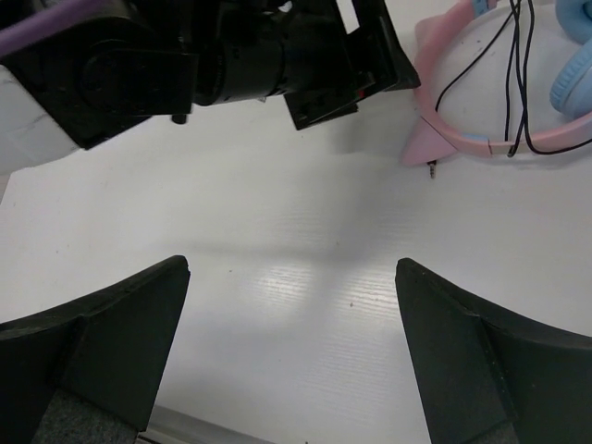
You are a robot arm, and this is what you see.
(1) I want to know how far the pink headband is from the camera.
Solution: It's roughly 0.346 metres from the lens.
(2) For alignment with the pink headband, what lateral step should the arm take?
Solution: Around 0.130 metres to the right.
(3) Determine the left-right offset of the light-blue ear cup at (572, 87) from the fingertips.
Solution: 0.203 metres to the right, roughly.
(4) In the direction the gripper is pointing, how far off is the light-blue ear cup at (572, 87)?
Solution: Roughly 0.166 metres.
